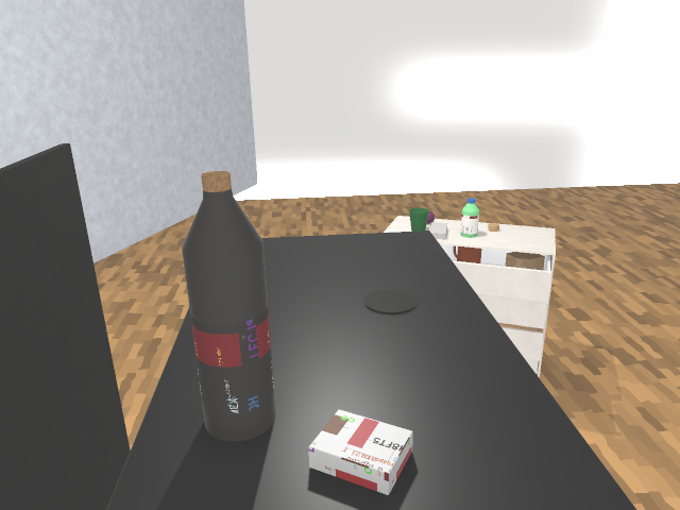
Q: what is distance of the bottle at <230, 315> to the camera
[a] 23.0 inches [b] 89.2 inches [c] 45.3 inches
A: [a] 23.0 inches
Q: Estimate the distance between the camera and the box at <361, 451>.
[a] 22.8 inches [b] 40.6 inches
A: [a] 22.8 inches
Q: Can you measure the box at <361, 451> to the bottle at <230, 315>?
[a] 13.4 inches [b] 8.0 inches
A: [b] 8.0 inches
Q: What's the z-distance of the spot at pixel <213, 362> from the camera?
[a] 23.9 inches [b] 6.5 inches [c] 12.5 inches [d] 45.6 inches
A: [a] 23.9 inches
